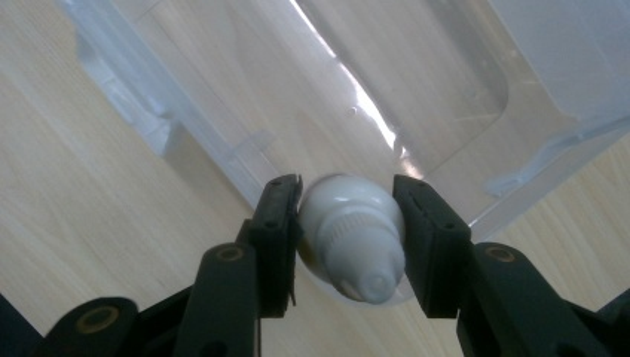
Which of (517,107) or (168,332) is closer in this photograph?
(168,332)

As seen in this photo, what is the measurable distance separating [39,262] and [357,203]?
0.870ft

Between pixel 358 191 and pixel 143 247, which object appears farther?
pixel 143 247

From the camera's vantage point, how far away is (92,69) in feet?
0.569

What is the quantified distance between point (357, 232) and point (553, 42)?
26.1cm

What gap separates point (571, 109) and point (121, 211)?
1.140 feet

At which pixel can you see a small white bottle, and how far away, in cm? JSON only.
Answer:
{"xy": [355, 241], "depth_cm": 7.4}

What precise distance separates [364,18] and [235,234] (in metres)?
0.182

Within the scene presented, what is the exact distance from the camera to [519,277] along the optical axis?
2.42 inches

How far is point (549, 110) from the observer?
0.245m

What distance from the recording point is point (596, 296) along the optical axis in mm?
268

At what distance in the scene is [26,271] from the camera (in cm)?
23.5

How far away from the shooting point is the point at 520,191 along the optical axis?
0.151m

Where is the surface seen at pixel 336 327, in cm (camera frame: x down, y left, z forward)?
(11.9, -1.8, 25.5)

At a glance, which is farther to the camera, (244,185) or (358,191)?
(244,185)

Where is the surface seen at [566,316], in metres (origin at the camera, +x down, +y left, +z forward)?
(0.022, -0.041, 0.052)

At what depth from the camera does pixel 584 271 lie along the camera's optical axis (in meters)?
0.265

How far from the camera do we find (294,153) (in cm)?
23.7
